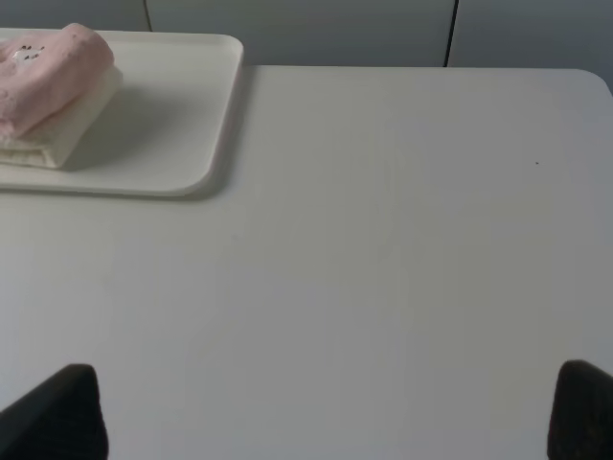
farther from viewpoint the tray at (182, 115) vs the spot at pixel (570, 225): The tray at (182, 115).
the spot at pixel (278, 333)/the spot at pixel (289, 158) closer to camera: The spot at pixel (278, 333).
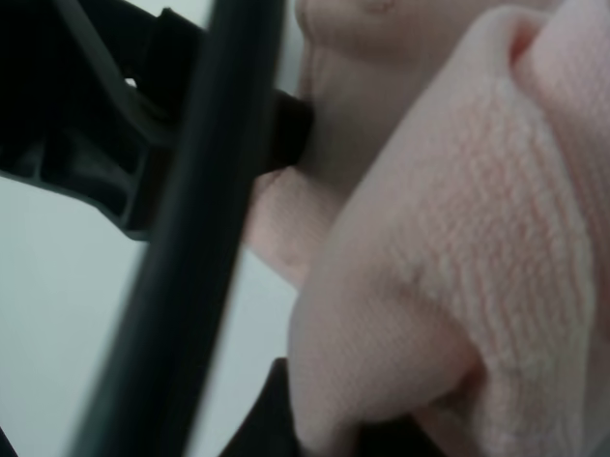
farther from viewpoint the spot at pixel (70, 254) vs the spot at pixel (295, 225): The spot at pixel (70, 254).
the spot at pixel (24, 330)/the spot at pixel (243, 350) closer to camera: The spot at pixel (243, 350).
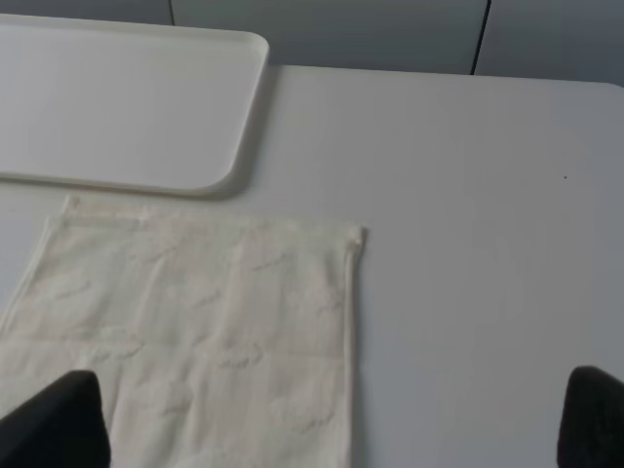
farther from viewpoint the spot at pixel (208, 371) vs the spot at pixel (274, 168): The spot at pixel (274, 168).
the tray at (128, 97)/the spot at pixel (164, 345) closer to camera: The spot at pixel (164, 345).
